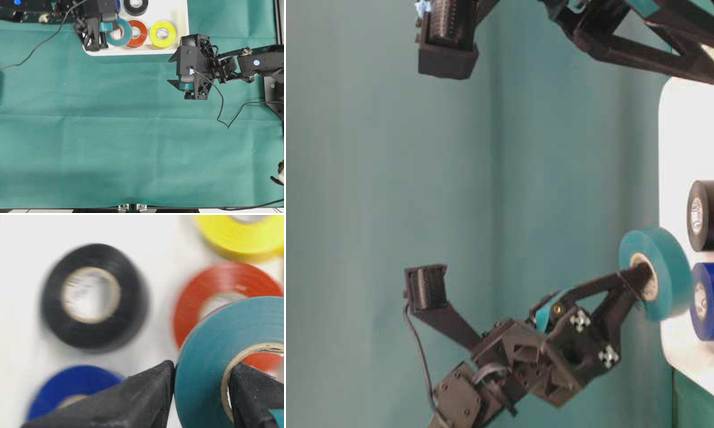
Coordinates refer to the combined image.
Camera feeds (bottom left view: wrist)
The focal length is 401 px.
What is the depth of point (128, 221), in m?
0.279
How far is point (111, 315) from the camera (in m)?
0.253
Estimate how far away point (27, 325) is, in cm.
27.7
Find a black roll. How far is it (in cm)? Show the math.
Pixel: (95, 294)
Opposite edges: (59, 261), (129, 339)
Apparent size = √((129 - 59)² + (339 - 261)²) = 105 px
Actual size ≈ 6.8 cm
Depth = focal length · actual size / apparent size = 401 · 6.8 / 105 = 26.0 cm
